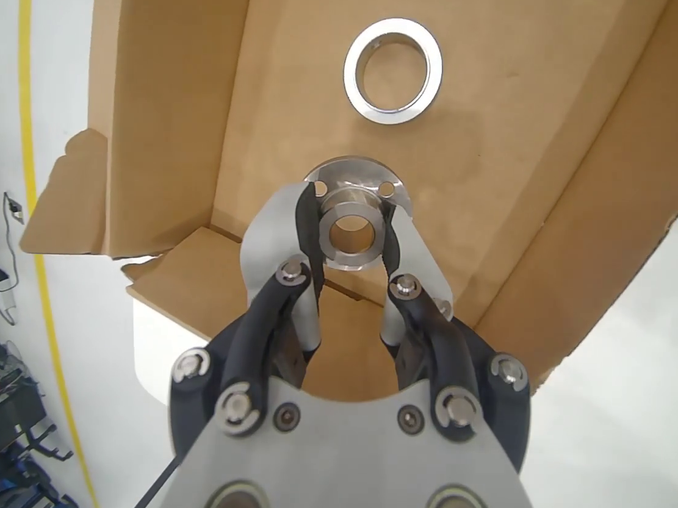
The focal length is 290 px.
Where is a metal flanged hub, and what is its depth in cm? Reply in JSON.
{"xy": [354, 189], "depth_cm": 12.2}
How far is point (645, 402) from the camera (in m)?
0.164
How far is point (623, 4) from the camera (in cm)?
11.6
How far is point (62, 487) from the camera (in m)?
2.647
